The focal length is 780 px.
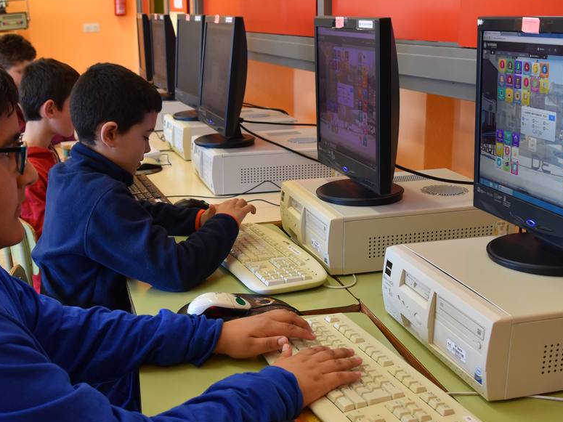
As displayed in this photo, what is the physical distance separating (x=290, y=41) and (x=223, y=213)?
155cm

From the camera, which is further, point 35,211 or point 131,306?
point 35,211

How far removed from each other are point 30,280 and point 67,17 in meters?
5.83

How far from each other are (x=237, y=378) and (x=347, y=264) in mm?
660

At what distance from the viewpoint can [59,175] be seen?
1901mm

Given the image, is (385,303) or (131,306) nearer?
(385,303)

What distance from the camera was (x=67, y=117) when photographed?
117 inches

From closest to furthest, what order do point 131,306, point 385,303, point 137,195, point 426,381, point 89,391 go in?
point 89,391 → point 426,381 → point 385,303 → point 131,306 → point 137,195

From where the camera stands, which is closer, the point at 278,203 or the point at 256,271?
the point at 256,271

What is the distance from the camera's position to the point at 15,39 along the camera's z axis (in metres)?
4.21

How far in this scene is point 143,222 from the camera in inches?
69.5

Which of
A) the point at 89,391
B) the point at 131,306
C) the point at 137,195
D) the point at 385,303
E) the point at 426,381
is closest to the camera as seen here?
the point at 89,391

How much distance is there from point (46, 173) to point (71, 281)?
804 millimetres

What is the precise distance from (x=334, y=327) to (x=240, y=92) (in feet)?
4.22

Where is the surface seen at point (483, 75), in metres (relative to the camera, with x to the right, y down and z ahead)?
(0.37, -0.25, 1.48)

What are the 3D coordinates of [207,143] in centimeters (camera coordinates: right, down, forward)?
(-26, -23, 270)

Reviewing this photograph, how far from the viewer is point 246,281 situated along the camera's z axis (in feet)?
5.59

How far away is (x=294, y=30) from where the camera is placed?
330 cm

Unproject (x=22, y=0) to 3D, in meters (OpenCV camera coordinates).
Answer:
(-2.51, -2.05, 7.53)

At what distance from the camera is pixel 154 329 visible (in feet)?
4.39

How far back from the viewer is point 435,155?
251 cm

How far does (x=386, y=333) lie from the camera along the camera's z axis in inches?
57.6

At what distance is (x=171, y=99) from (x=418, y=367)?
3.27 m
